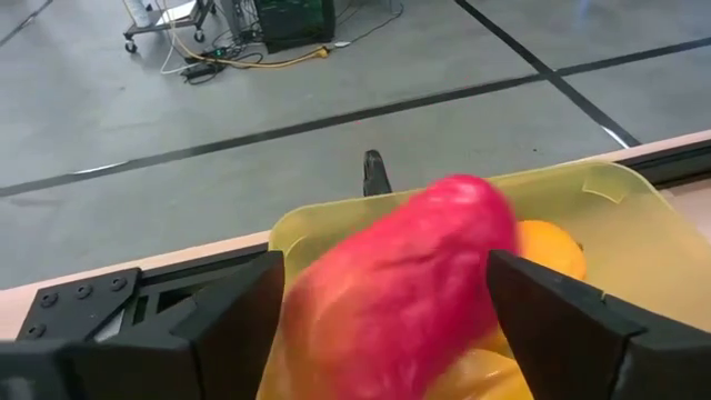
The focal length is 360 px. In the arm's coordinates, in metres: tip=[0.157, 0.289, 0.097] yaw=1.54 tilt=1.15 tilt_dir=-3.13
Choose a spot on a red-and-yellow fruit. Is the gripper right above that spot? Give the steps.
Red-and-yellow fruit: pixel (401, 277)
Spot straight below the gripper: (391, 270)
Gap right in the picture ≈ 0.003 m
Gap up in the picture ≈ -0.001 m
Picture right, in the arm's axes = (cos(yaw), sin(yaw)) = (cos(1.54), sin(1.54)) = (0.031, 1.000)
Picture up, in the arm's axes = (-sin(yaw), cos(yaw)) = (-1.000, 0.031)
Move = gap right * picture right + gap up * picture up = 0.003 * (0.031, 1.000) + (-0.001) * (-1.000, 0.031) = (0.001, 0.003) m
New position = tip + move = (0.157, 0.289) + (0.001, 0.003) = (0.158, 0.292) m
Distance to move = sqrt(0.001^2 + 0.003^2) = 0.003 m
Lined up (within 0.02 m)? 0.003 < 0.02, so yes
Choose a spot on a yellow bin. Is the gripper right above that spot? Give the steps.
Yellow bin: pixel (622, 182)
Spot straight below the gripper: (391, 270)
Gap right in the picture ≈ 0.122 m
Gap up in the picture ≈ 0.074 m
Picture right, in the arm's axes = (cos(yaw), sin(yaw)) = (cos(1.54), sin(1.54)) = (0.031, 1.000)
Picture up, in the arm's axes = (-sin(yaw), cos(yaw)) = (-1.000, 0.031)
Move = gap right * picture right + gap up * picture up = 0.122 * (0.031, 1.000) + 0.074 * (-1.000, 0.031) = (-0.070, 0.124) m
New position = tip + move = (0.157, 0.289) + (-0.070, 0.124) = (0.087, 0.413) m
Distance to move = sqrt((-0.070)^2 + 0.124^2) = 0.142 m
Lined up (within 0.02 m)? 0.142 >= 0.02, so no
